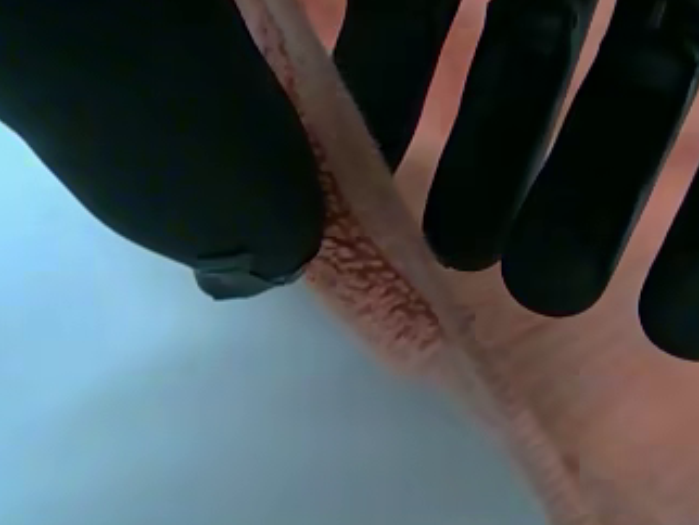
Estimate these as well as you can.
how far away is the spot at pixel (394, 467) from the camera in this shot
About 25.4cm.
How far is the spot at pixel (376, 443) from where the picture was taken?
Roughly 25.5cm from the viewpoint.
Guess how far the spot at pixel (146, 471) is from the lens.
Around 23.7cm.
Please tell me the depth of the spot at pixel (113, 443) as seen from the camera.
23.8cm.
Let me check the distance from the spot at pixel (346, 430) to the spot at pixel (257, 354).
3.5cm
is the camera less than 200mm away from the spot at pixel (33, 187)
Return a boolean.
false
